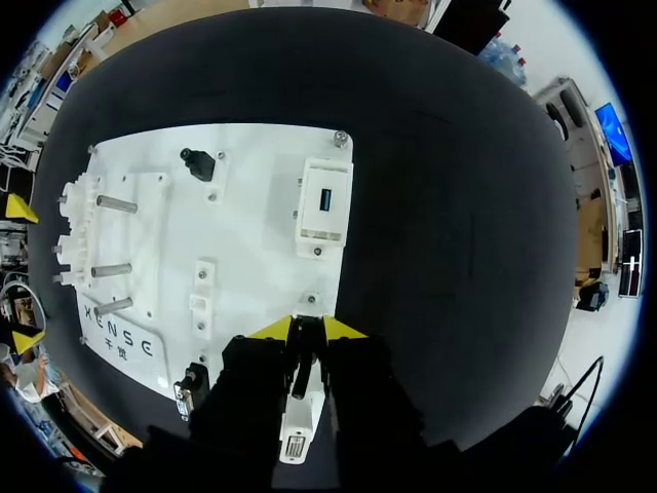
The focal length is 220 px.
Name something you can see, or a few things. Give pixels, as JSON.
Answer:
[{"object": "Ethernet cable", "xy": [302, 380]}]

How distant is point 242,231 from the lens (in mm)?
140

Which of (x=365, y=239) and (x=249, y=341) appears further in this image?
(x=365, y=239)

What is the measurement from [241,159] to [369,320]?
147 millimetres

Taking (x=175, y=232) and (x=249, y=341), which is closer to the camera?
(x=249, y=341)

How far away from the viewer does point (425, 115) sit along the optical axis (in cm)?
15.1

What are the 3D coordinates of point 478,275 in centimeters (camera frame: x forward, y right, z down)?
(14.9, 14.0, 3.0)

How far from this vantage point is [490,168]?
0.152 m

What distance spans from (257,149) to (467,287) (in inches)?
7.83

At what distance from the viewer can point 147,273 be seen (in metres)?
0.133

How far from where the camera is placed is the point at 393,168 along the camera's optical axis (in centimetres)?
14.9

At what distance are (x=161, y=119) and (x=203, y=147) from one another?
0.078 m

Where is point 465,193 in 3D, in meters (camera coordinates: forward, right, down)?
(0.150, 0.126, -0.040)

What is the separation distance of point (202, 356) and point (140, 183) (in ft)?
0.502

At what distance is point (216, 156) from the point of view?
0.140 metres

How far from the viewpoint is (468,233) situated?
0.150m

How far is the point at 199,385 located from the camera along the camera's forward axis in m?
0.114
